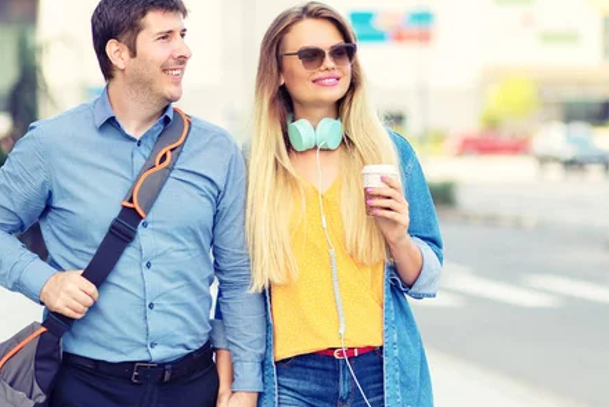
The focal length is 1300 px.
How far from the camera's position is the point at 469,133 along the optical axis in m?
65.4

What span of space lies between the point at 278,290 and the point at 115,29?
778 millimetres

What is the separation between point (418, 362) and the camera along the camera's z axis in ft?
11.0

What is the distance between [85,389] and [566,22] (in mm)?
76140

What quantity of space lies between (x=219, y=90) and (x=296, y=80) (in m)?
70.5

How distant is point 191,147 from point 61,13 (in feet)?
237

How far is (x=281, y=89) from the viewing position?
3.56 meters

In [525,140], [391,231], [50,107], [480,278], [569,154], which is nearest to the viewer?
[391,231]

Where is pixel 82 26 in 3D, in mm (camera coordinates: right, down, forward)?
(-12671, -10066, 74312)

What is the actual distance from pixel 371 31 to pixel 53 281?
7393 centimetres

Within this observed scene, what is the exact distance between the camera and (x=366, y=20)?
7603cm

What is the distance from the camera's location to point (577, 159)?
44163mm

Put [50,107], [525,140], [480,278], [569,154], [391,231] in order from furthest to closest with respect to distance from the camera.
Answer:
1. [525,140]
2. [569,154]
3. [50,107]
4. [480,278]
5. [391,231]

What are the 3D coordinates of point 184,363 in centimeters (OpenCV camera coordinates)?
(-30, 40, 325)

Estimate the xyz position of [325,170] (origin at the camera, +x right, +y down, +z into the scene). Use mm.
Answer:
(56, -85, 3412)

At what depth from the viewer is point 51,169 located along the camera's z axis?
3241 millimetres

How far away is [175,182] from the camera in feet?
10.6

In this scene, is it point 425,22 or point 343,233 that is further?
point 425,22

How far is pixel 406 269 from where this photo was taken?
131 inches

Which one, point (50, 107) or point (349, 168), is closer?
point (349, 168)

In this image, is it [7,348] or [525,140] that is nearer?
[7,348]

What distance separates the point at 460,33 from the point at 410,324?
241 ft

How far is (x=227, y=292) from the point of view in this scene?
132 inches
